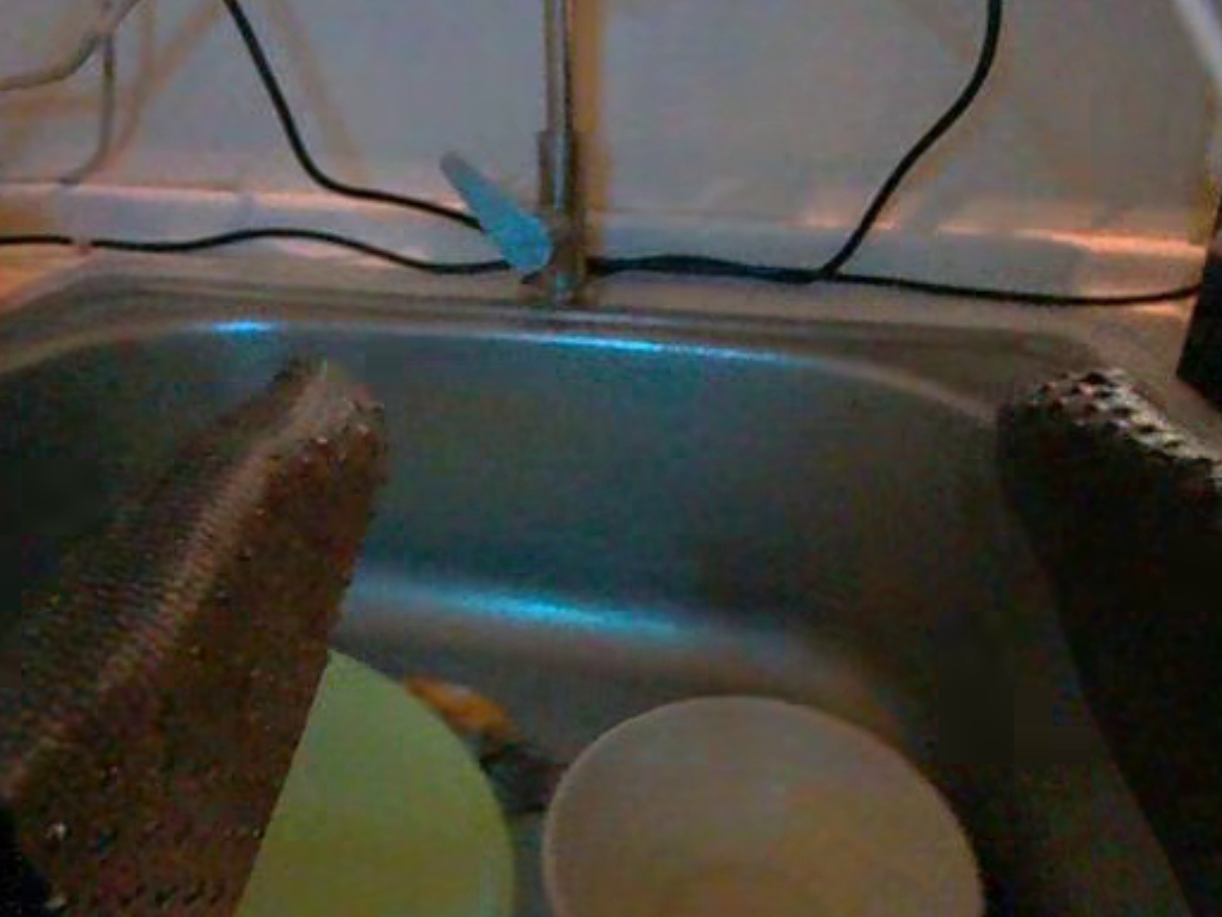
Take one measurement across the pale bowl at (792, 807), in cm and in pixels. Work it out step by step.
True size: about 16.2 cm
Endpoints: (550, 807), (948, 807)
Size in pixels = 948 - 550 = 398 px
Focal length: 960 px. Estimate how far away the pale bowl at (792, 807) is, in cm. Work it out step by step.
Depth = focal length * true size / size in pixels = 960 * 16.2 / 398 = 39.1 cm
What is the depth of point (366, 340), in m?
0.492
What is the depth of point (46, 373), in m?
0.444
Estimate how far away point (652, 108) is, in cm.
52.8
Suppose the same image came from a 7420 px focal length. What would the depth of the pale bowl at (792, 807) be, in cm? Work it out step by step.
Depth = focal length * true size / size in pixels = 7420 * 16.2 / 398 = 302.0 cm
